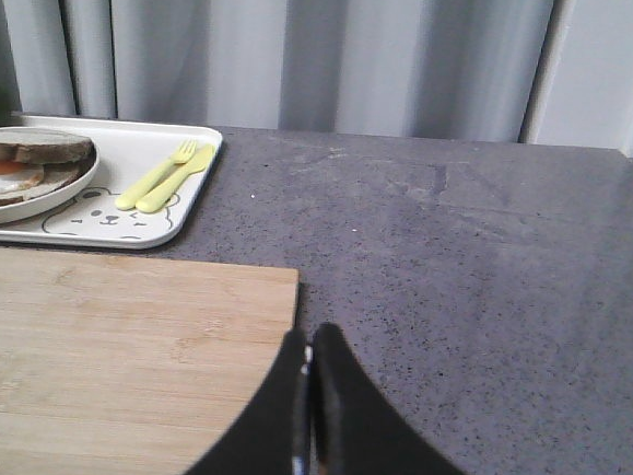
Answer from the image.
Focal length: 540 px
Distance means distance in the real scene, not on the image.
Distance, the point at (137, 297) to the point at (590, 392)? No need to be exact. Reply in plain English.
About 12in, straight-line.
Distance, the point at (185, 20) to the point at (317, 16)? No need to be exact. Reply in plain English.
About 7in, straight-line.
Distance, the point at (227, 257) to the point at (180, 155)? No need to be exact. Reply in plain English.
About 8in, straight-line.
Depth of the point at (185, 20) from the viewer? No need to be exact. Reply in plain English.
27in from the camera.
I want to know how far the point at (595, 246) is from the camera. No need to be exact. Reply in plain English.
Its depth is about 20in.
is the point at (227, 257) behind the point at (180, 155) depth-wise
(yes/no)
no
What's the range from the camera to the point at (590, 392)? No need to be exact. Reply in plain English.
Estimated at 14in.
